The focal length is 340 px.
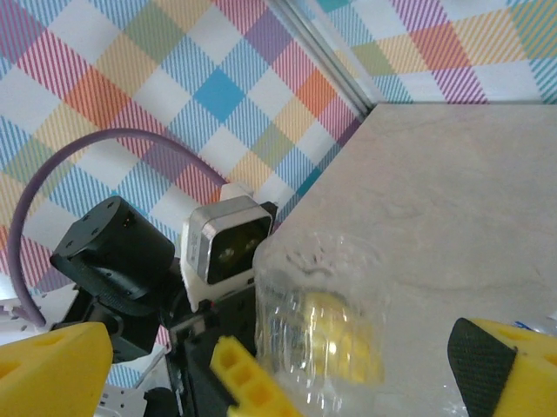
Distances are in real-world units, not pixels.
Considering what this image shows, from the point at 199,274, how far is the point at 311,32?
0.743m

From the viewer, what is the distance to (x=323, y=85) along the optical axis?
33.48 inches

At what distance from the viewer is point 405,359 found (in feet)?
1.425

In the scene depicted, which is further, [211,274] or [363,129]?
[363,129]

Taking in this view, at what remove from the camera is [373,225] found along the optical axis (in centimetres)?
61.3

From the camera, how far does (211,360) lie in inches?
6.65

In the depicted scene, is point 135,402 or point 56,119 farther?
point 56,119

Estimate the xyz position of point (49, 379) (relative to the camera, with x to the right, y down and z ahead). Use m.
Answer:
(-0.047, 0.035, 0.070)

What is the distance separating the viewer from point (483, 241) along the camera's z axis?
45.4 centimetres

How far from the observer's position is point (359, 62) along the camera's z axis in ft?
2.517

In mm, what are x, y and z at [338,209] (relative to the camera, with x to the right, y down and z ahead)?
(132, 0, 709)

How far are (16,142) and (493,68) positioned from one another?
0.834m

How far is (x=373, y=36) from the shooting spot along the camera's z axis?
662 mm

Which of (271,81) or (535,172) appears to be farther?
(271,81)

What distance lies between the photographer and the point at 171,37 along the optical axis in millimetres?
684

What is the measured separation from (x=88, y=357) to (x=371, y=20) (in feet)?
2.334

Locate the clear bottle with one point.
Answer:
[322,304]

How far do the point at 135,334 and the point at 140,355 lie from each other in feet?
0.078
